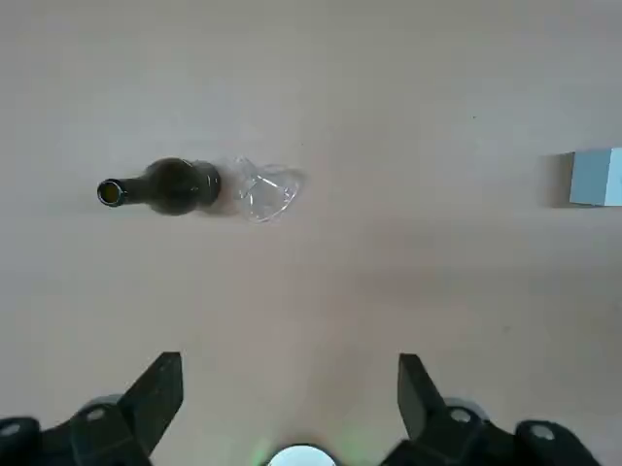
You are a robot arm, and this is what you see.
Prompt: camera to the surface at x=224, y=52 distance pls
Response: 64.0 cm

Prompt: camera to the surface at x=364, y=441 distance pls
Response: 75.3 cm

Prompt: camera to the surface at x=3, y=172 distance pls
Response: 67.7 cm

